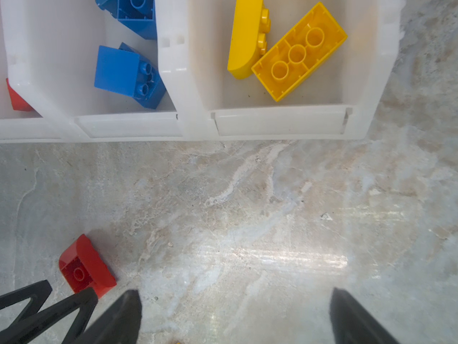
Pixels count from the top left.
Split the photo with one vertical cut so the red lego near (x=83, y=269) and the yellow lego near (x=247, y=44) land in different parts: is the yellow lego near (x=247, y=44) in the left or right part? Right
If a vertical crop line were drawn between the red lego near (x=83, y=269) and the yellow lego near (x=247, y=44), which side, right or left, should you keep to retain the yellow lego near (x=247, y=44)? Right
